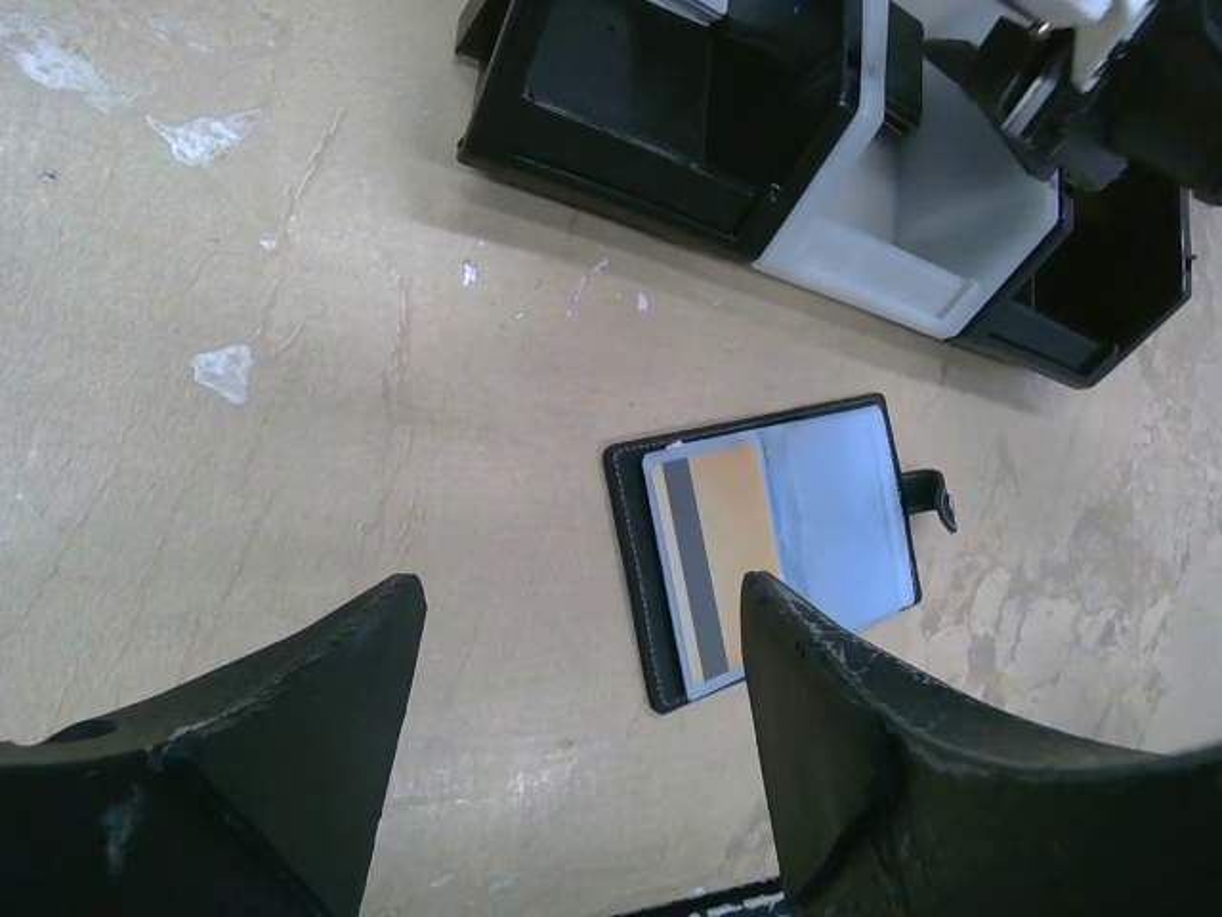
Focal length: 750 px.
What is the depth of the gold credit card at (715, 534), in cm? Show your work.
True span ≈ 8.6 cm
Endpoints: (702, 454), (738, 669)
Span in the image = √((738 − 702)² + (669 − 454)²) = 218 px
Distance from the camera = focal length × true span / span in the image = 750 × 8.6 / 218 = 29.6 cm
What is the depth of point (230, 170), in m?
0.222
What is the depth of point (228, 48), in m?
0.224
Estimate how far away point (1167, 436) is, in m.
0.508
